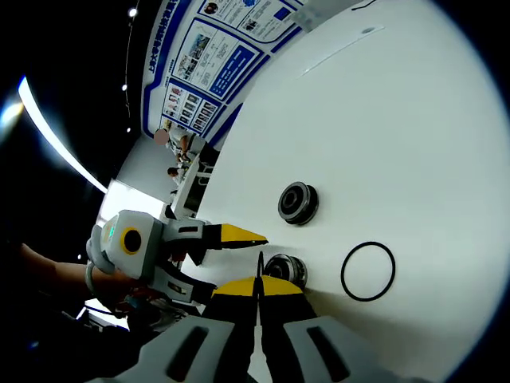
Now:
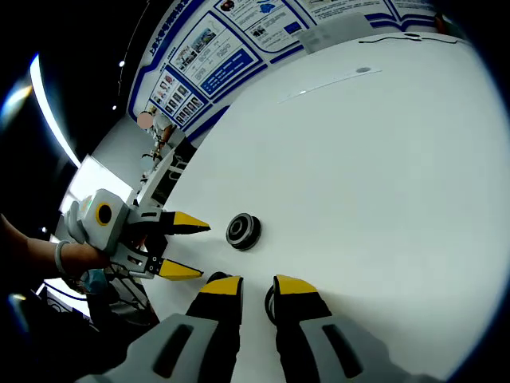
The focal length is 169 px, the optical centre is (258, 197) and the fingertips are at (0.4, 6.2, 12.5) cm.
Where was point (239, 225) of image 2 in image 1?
[293, 196]
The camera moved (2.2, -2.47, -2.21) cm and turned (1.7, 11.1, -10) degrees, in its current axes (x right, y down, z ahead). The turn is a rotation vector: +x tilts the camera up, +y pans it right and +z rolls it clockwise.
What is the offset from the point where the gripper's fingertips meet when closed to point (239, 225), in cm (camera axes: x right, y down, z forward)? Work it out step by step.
In image 1: (293, 196)
Lens distortion: small
Corrected for the turn = (293, 196) rotated by (-1.7, -11.1, 10) degrees = (259, 204)
Shift in y = 204 - 225 = -21 px
Pixels from centre = 204 - 197 = 7 px
Depth = (focal length × move down - pixels from centre × move ahead) / shift = (169 × (-2.47) - 7 × (-2.21)) / (-21) = (-417.43 - (-15.47)) / (-21) = -401.96 / (-21) = 19.1 cm
Right of the camera = (x - centre x) × depth / focal length = (239 - 258) × 19.1 / 169 = -2.1 cm
Down from the camera = (y - centre y) × depth / focal length = (225 - 197) × 19.1 / 169 = 3.2 cm
From the fingertips = (right, down, depth) - fingertips = (-2.1, 3.2, 19.1) - (0.4, 6.2, 12.5) = (-2.5, -3.0, 6.6) cm
Between the fingers? no
